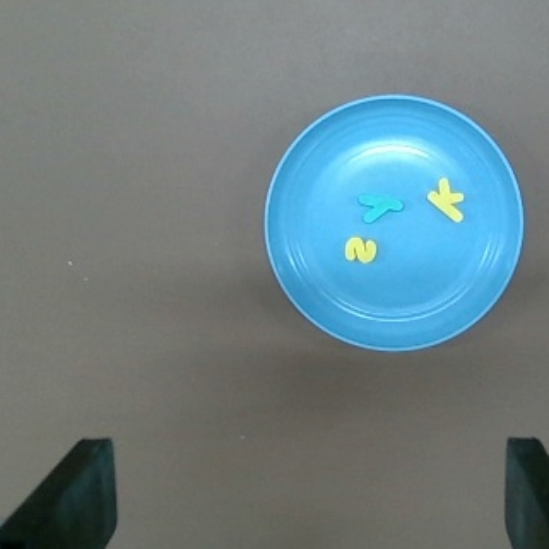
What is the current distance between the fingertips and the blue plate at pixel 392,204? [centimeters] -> 36.5
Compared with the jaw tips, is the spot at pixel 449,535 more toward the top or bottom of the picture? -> bottom
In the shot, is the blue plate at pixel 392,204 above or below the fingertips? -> above
